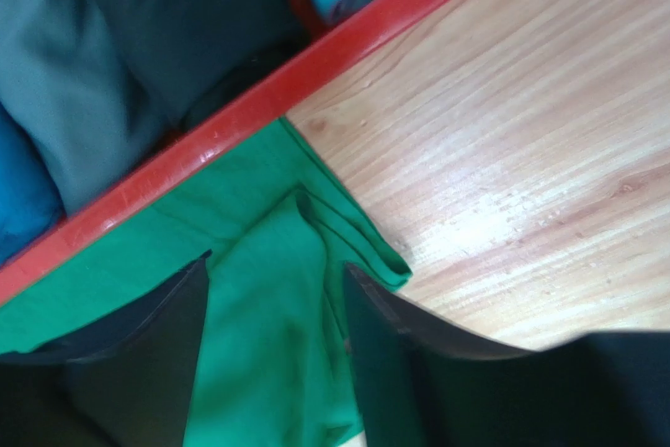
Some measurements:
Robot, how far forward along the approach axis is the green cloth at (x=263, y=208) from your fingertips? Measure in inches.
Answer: Around 3.0 in.
